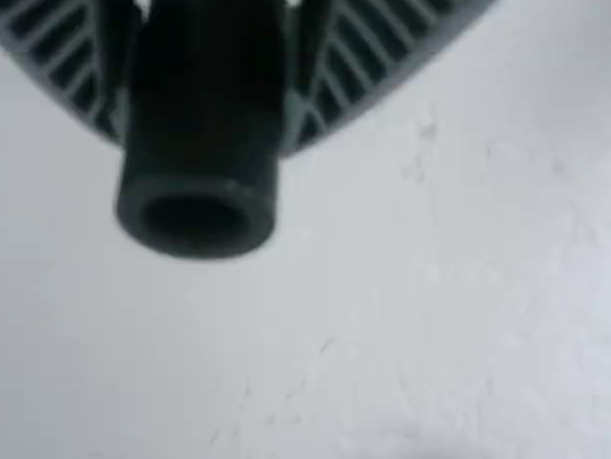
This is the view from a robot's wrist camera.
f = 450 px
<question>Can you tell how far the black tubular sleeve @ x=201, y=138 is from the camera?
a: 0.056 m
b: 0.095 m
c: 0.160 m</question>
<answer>a</answer>
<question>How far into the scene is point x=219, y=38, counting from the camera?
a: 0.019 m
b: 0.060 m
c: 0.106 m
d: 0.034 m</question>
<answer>b</answer>
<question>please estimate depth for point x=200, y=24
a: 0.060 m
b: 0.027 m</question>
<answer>a</answer>
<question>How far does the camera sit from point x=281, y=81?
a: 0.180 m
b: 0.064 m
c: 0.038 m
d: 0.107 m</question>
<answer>b</answer>
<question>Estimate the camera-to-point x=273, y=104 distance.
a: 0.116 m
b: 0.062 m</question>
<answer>b</answer>
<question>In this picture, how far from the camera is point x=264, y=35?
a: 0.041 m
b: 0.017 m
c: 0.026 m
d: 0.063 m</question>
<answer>d</answer>
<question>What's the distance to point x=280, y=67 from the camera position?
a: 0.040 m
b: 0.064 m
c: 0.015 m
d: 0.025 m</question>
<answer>b</answer>
